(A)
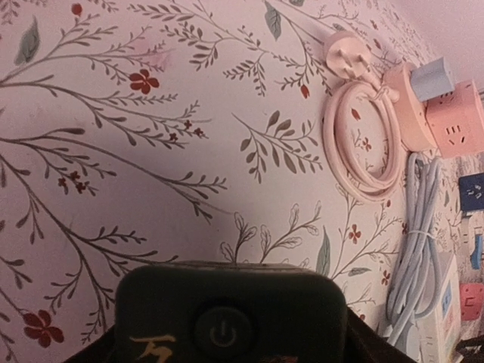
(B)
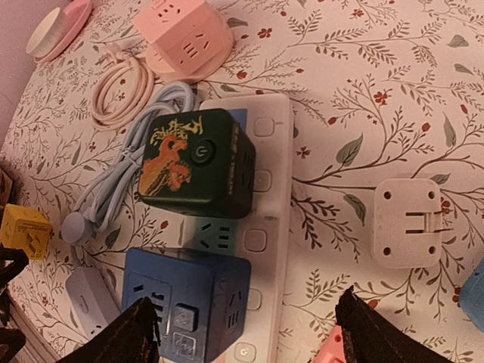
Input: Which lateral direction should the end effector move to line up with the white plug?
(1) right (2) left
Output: 1
